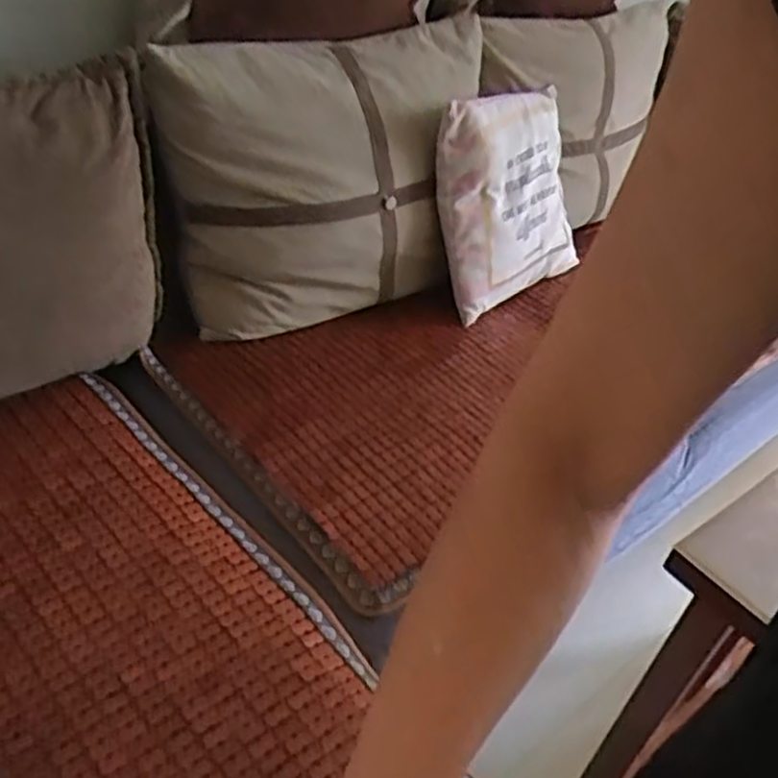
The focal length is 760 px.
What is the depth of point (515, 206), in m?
1.445
